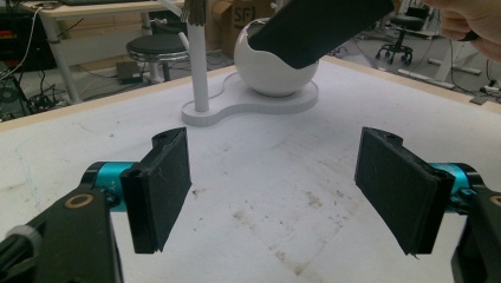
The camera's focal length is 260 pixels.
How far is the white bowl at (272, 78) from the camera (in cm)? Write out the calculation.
Actual size ≈ 12.0 cm
Edges: (239, 37), (301, 88)
Size in the image = √((301 - 239)² + (88 - 37)²) = 80 px
Distance = focal length × actual size / size in the image = 260 × 12.0 / 80 = 39.0 cm
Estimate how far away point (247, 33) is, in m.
0.379
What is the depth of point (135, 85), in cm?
201.3
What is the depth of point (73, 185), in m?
0.253
